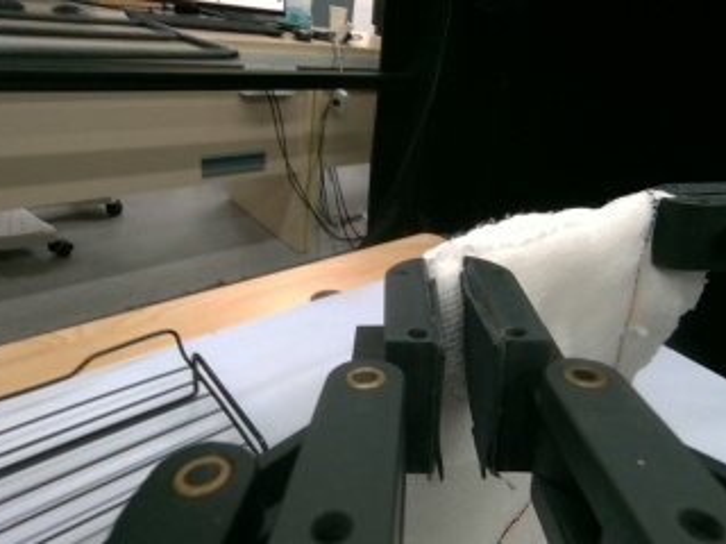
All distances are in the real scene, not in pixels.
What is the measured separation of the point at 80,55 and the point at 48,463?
3.398 ft

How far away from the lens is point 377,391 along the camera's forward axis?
66 mm

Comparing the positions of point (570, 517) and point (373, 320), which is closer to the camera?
point (570, 517)

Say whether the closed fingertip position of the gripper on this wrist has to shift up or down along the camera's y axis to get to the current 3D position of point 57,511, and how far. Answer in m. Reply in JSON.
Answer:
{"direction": "down", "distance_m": 0.137}

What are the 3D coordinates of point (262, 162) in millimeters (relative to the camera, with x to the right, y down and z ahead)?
(-324, -357, 1610)

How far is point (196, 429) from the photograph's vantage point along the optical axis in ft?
1.21

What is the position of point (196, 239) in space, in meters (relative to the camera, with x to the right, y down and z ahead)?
(-0.617, -0.123, 1.863)

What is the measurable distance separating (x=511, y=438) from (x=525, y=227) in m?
0.06

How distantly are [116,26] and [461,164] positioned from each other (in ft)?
3.44

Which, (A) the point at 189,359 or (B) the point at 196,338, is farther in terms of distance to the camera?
(B) the point at 196,338

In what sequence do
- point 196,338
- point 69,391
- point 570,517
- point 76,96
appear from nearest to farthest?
point 570,517, point 69,391, point 196,338, point 76,96

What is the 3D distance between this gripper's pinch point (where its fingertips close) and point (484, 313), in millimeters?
28

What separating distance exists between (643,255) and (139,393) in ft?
1.21

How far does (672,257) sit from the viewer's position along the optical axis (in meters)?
0.15

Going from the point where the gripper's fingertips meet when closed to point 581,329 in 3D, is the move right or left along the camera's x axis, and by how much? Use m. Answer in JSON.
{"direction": "right", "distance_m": 0.047}

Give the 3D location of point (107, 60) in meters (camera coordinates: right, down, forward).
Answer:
(-0.559, -0.467, 1.105)

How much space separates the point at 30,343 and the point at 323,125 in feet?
4.40

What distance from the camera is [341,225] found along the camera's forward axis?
76.63 inches

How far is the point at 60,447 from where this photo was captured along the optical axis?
33.9 cm

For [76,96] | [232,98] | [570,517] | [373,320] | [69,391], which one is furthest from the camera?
[232,98]

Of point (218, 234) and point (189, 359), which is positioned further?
point (218, 234)

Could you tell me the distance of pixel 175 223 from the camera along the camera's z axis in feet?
6.40

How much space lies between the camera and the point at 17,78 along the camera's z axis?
0.85 metres

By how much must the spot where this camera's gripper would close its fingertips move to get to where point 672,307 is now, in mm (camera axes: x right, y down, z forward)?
(85, 5, 43)

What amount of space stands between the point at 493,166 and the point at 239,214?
1082 mm

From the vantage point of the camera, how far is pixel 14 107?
115.2cm

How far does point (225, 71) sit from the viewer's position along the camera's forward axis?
1085mm
